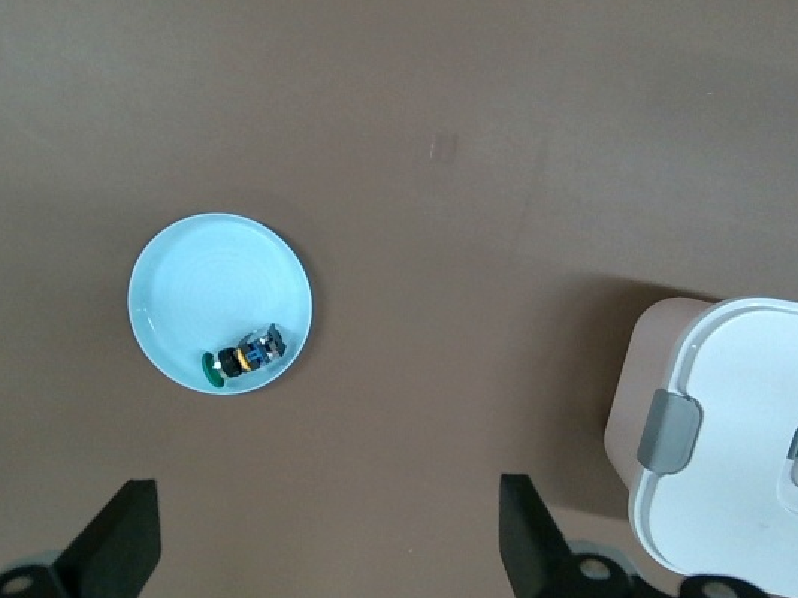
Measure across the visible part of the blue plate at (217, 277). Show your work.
True size ≈ 18.6 cm
Opposite edges: (129, 304), (311, 304)
Apparent size = 311 − 129 = 182 px
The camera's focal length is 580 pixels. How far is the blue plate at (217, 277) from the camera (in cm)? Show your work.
Distance = focal length × true size ÷ apparent size = 580 × 18.6 ÷ 182 = 59.3 cm
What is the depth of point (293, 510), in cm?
62.9
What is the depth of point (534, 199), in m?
0.580
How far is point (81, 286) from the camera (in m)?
0.599
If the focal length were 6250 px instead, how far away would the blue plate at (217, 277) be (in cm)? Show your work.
Distance = focal length × true size ÷ apparent size = 6250 × 18.6 ÷ 182 = 638.7 cm
